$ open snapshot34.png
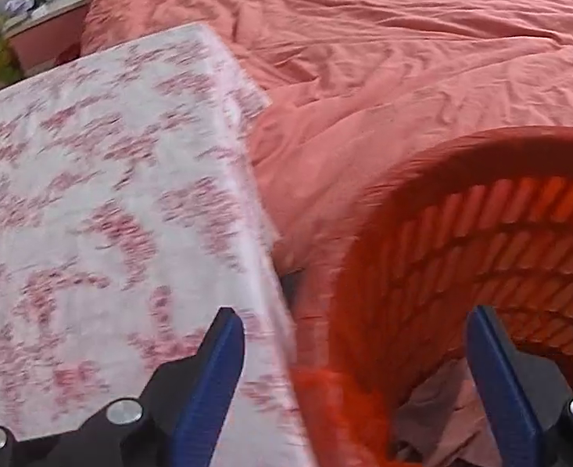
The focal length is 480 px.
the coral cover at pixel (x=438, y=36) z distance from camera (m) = 0.915
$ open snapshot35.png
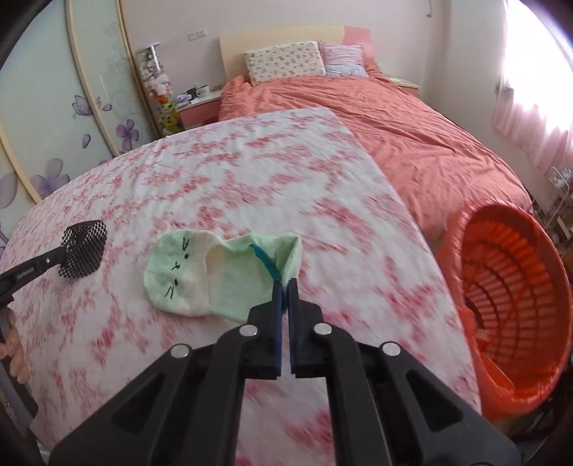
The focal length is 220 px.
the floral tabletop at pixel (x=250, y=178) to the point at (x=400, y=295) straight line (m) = 0.191
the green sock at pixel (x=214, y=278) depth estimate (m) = 0.147
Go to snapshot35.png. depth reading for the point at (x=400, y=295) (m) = 0.140
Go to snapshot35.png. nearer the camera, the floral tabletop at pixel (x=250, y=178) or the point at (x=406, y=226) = point at (x=406, y=226)
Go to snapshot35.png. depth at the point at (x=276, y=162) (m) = 0.257
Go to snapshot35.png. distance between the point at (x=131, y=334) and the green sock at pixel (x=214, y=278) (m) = 0.093
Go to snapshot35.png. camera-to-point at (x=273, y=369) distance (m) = 0.064
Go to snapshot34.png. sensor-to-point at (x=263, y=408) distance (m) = 0.180
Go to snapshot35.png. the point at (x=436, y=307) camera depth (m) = 0.129
